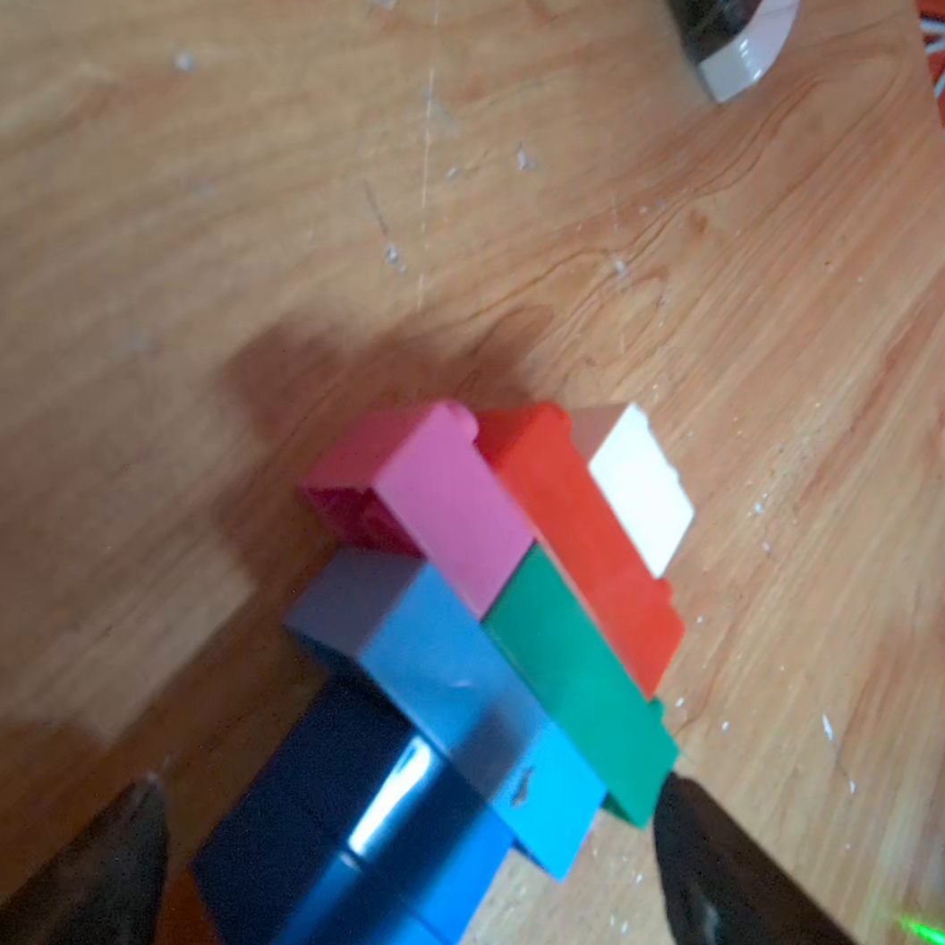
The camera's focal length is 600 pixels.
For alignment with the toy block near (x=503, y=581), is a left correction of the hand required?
no

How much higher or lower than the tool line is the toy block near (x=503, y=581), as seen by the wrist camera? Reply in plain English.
In the eye-in-hand camera, the up/down gap between the gripper's aim and the toy block near (x=503, y=581) is 2.2 cm up.

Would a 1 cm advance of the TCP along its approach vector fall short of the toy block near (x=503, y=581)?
yes

